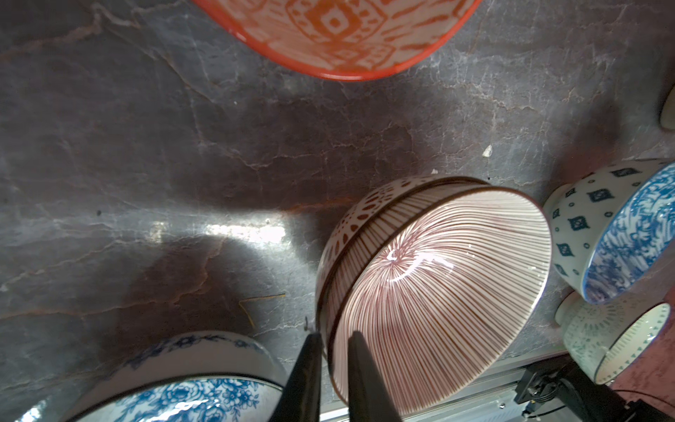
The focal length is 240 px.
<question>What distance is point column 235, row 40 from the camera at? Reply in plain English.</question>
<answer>Point column 235, row 40 sits 0.105 metres from the camera.</answer>
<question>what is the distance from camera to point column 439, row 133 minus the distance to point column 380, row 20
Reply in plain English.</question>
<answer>The depth of point column 439, row 133 minus the depth of point column 380, row 20 comes out to 0.061 metres.</answer>
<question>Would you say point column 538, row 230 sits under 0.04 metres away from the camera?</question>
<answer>nope</answer>
